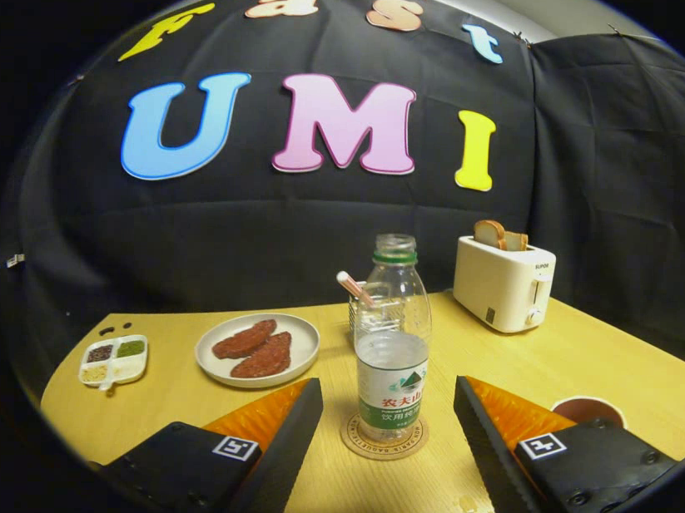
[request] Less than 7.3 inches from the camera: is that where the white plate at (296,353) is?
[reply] no
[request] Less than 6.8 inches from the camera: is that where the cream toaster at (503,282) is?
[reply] no
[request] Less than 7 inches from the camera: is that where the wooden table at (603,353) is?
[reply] no
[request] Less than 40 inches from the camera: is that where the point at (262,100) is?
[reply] yes
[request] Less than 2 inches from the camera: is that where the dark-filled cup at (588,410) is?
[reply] no
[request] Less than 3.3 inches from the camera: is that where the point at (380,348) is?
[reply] no
